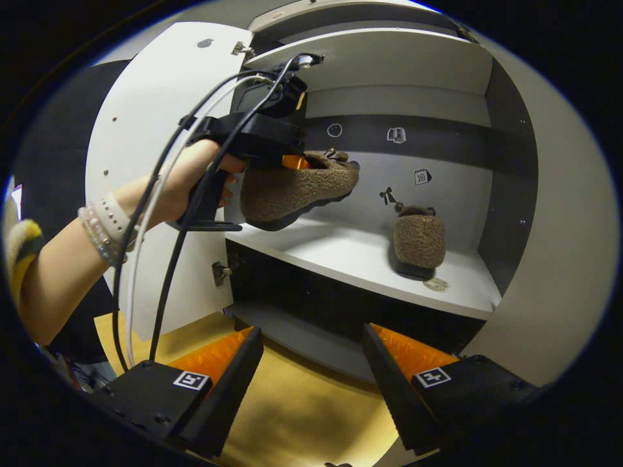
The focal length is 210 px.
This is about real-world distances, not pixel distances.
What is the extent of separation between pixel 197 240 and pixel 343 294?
38.1 cm

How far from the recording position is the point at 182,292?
32.3 cm

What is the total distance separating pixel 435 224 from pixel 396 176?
264 mm

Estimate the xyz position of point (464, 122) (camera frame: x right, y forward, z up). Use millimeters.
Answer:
(352, 307, 294)

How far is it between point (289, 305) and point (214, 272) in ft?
0.634

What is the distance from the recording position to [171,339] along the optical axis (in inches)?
16.01

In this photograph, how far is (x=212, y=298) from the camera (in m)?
0.386

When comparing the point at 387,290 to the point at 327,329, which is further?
the point at 327,329

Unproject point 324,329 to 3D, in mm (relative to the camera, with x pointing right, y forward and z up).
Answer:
(26, 379, -221)

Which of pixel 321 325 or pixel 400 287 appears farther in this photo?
pixel 321 325

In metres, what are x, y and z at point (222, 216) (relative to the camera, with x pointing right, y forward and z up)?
(-0.174, 0.380, 0.038)

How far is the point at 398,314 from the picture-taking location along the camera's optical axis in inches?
16.71

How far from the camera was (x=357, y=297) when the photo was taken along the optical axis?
1.641 feet

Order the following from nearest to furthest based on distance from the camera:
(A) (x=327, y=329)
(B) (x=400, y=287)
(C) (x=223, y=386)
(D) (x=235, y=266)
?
(C) (x=223, y=386), (B) (x=400, y=287), (A) (x=327, y=329), (D) (x=235, y=266)

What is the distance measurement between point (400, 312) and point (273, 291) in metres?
0.325

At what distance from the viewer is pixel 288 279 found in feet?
1.888

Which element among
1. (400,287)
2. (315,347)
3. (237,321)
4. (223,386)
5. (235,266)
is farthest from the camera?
(237,321)

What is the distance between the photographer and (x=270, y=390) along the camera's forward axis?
30.7 centimetres

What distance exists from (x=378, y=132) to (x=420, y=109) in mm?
137

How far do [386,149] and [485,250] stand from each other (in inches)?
13.40

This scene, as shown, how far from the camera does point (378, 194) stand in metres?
0.481

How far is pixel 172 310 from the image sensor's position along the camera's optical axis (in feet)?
1.009

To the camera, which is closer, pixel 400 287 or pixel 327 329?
pixel 400 287
